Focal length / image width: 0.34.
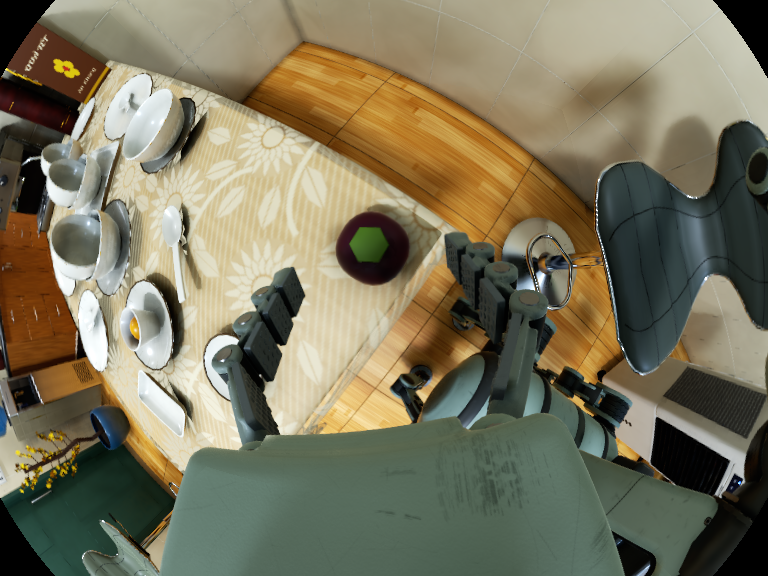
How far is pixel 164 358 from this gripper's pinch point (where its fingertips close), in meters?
0.303

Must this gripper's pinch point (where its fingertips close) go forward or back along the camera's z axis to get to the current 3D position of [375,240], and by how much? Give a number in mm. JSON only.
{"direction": "forward", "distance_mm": 35}

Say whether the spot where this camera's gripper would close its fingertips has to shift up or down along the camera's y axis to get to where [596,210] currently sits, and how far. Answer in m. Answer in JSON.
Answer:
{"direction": "up", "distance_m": 0.128}

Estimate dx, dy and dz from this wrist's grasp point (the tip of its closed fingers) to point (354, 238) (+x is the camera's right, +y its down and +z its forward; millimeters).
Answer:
(-14, -27, 35)

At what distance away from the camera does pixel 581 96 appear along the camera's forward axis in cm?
48.1

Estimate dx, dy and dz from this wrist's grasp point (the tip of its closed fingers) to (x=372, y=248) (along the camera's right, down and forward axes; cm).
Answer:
(-0.1, -2.0, 3.5)

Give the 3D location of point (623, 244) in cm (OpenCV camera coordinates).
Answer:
(42.4, -7.7, 32.6)

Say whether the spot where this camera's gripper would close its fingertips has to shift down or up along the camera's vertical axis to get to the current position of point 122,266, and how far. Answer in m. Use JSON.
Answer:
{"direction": "up", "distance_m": 0.024}

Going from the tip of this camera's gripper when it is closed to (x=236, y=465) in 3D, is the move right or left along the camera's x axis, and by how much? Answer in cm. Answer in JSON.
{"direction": "left", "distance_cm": 2.2}

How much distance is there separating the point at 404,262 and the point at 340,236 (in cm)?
5.3

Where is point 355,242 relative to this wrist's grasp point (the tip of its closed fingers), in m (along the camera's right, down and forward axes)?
(-0.013, -0.024, 0.035)

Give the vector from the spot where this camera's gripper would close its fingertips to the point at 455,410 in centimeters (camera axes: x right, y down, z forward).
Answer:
(11.9, 20.0, 22.3)

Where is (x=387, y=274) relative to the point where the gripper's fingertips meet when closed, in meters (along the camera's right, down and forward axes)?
(0.010, -0.002, 0.047)

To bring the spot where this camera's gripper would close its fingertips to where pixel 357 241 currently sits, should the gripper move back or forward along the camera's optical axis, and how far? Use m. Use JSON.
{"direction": "forward", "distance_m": 0.035}

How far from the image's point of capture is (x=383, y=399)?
999mm

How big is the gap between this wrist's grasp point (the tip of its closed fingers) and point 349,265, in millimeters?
49

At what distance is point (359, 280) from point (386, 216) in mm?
54

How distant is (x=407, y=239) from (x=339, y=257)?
0.176 feet

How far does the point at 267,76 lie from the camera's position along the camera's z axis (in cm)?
96.4

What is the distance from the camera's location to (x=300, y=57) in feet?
3.118
